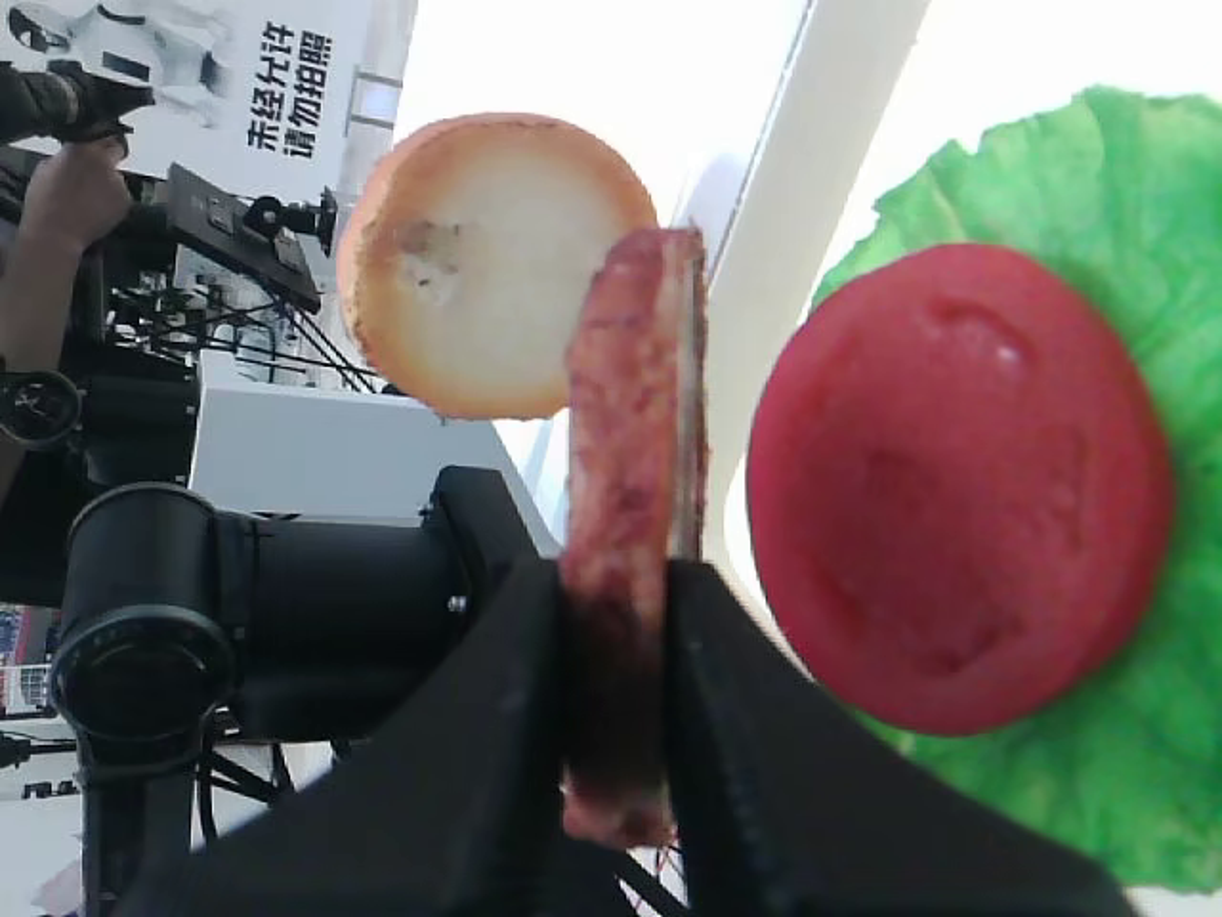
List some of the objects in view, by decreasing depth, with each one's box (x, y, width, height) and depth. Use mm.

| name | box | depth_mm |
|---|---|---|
| white sign | [0, 0, 372, 201] | 2695 |
| black electronic device | [164, 164, 157, 149] | 1101 |
| bread bun | [338, 113, 319, 305] | 265 |
| red tomato slice | [747, 245, 427, 491] | 151 |
| green lettuce leaf | [815, 88, 407, 804] | 141 |

